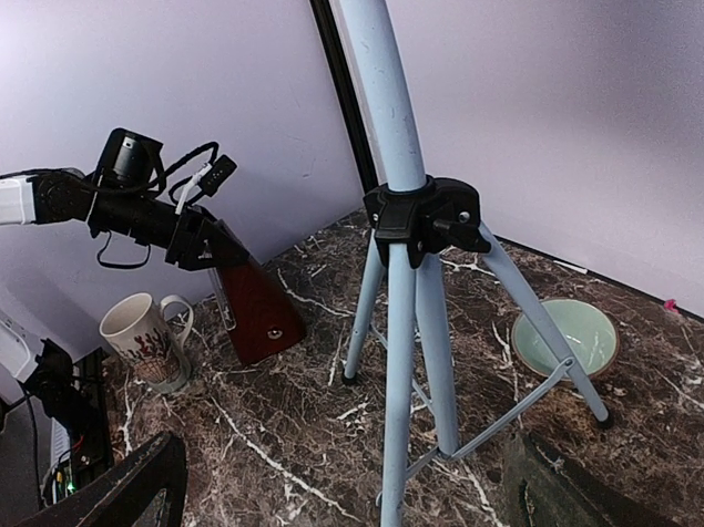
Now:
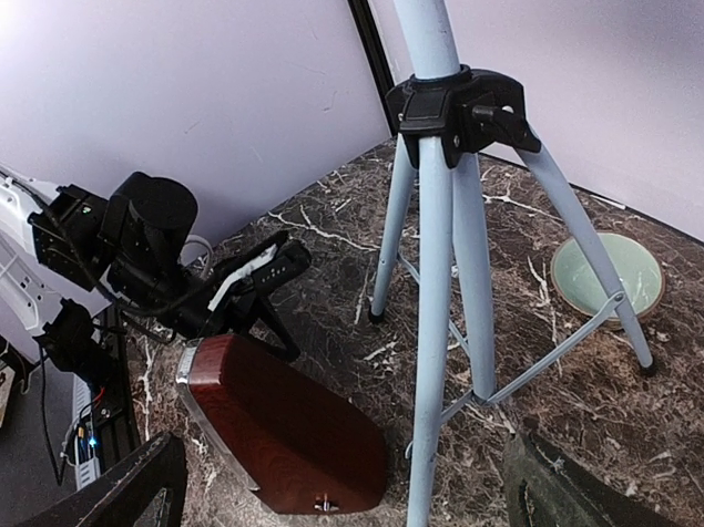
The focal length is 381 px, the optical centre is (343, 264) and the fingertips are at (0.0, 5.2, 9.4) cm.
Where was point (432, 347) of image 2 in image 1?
[398, 411]
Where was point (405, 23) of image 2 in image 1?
[382, 143]
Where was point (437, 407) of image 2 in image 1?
[403, 461]
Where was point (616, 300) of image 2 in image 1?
[567, 365]
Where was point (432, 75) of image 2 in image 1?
[402, 189]
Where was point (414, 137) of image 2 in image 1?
[384, 243]
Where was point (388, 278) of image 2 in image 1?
[360, 345]
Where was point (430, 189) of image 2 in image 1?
[397, 286]
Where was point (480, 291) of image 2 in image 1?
[442, 363]
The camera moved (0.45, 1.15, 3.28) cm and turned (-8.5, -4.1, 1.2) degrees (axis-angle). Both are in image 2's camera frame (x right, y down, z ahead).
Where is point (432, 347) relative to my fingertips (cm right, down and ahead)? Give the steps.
Same point in image 1: (398, 411)
Lens distortion: small
Without the rotation = (398, 411) rotated by (8.5, 4.1, -1.2) degrees = (426, 349)
Disparity in x = 426 - 432 = -6 px, too small to triangulate
Depth ≈ 15.5 cm
Right of the camera ≈ 3.8 cm
Down from the camera ≈ 3.5 cm
From the fingertips = (right, down, depth) - fingertips = (3.8, 3.5, 15.5) - (0.0, 5.2, 9.4) = (3.8, -1.7, 6.1) cm
Between the fingers? no
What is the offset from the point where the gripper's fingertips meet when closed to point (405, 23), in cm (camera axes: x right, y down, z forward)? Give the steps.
Same point in image 1: (382, 143)
Lens distortion: too large to triangulate
Depth ≈ 12.2 cm
Right of the camera ≈ 2.3 cm
Down from the camera ≈ -9.0 cm
From the fingertips = (right, down, depth) - fingertips = (2.3, -9.0, 12.2) - (0.0, 5.2, 9.4) = (2.3, -14.2, 2.8) cm
Between the fingers? no
